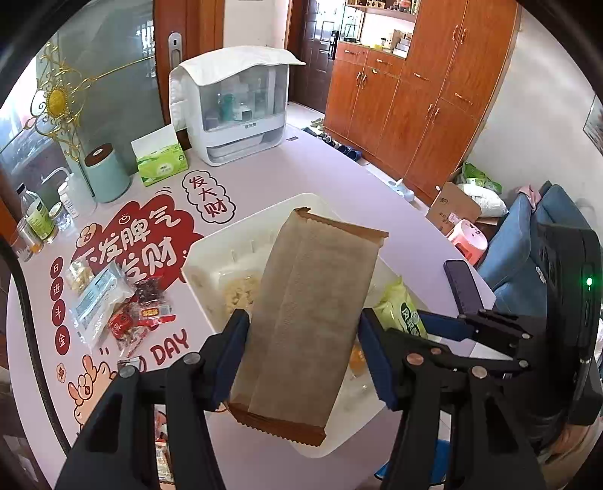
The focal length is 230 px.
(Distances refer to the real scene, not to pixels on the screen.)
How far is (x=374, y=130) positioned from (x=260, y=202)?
5.696ft

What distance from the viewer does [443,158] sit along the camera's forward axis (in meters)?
1.38

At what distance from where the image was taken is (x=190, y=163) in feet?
1.81

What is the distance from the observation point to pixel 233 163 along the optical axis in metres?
0.56

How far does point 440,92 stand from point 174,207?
68.65 inches

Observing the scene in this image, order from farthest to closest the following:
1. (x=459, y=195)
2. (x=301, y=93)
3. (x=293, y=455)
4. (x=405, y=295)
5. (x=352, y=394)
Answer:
(x=301, y=93)
(x=459, y=195)
(x=352, y=394)
(x=293, y=455)
(x=405, y=295)

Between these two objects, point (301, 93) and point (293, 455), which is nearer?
point (293, 455)

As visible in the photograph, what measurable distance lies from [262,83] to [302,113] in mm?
2498

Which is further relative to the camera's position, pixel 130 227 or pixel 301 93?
pixel 301 93

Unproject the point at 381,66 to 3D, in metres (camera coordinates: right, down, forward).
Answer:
(0.647, -1.490, 1.292)

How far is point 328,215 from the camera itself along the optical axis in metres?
0.37

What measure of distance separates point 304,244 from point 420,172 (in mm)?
1899

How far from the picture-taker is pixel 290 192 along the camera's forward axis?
1.679 ft

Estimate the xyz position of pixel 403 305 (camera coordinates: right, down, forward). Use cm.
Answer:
(7.8, 3.8, 16.1)

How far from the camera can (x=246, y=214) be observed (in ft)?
1.51

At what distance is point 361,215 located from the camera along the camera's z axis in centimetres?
49.2

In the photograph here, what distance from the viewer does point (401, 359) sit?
0.07 meters

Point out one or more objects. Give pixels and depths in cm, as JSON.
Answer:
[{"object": "brown paper snack packet", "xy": [309, 312], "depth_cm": 10.8}]
